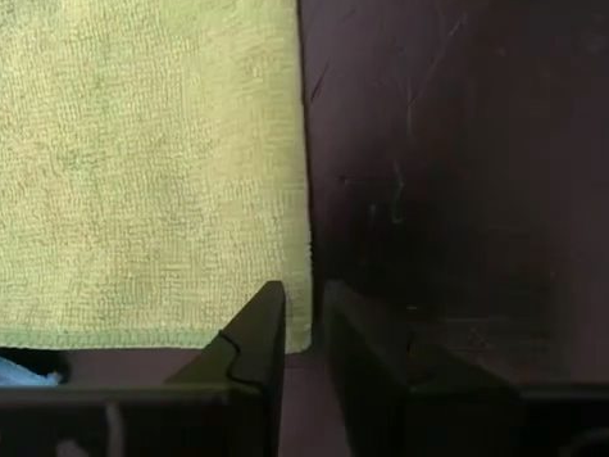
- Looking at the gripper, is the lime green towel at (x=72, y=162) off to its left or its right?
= left
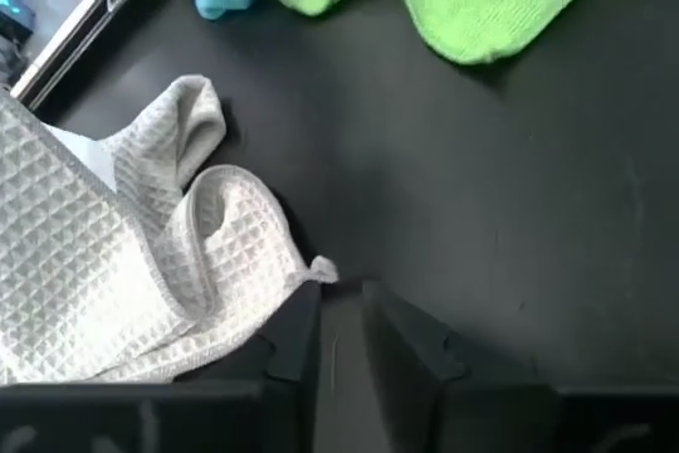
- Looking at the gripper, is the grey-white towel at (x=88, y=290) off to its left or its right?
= left
